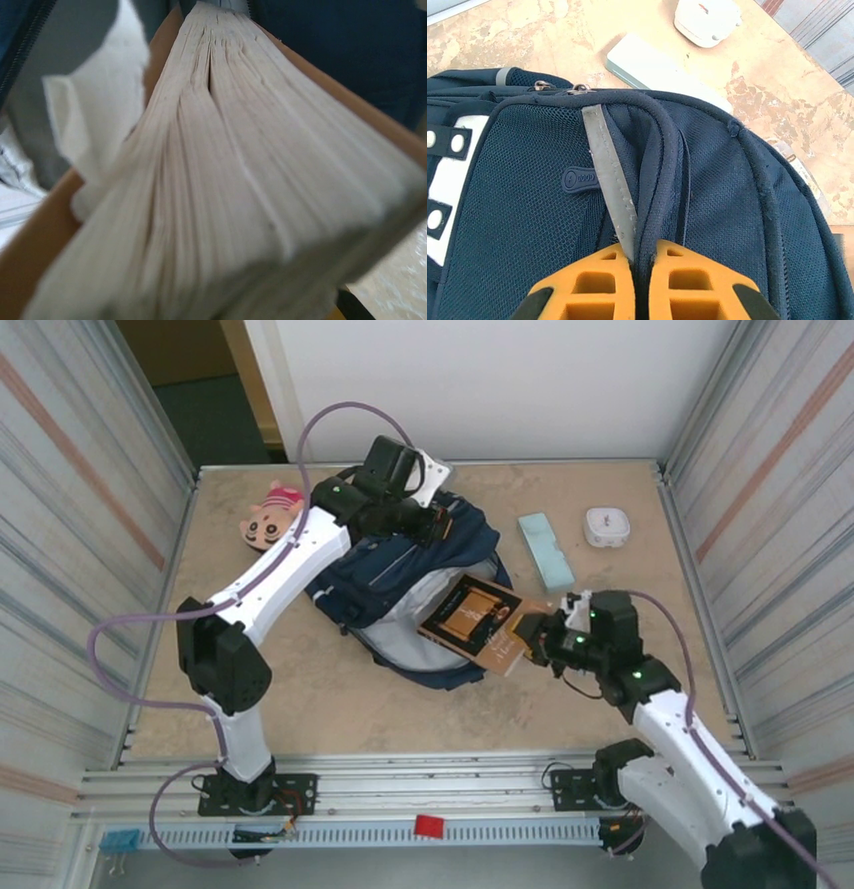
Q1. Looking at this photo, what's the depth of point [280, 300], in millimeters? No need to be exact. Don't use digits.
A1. Fifty-nine millimetres

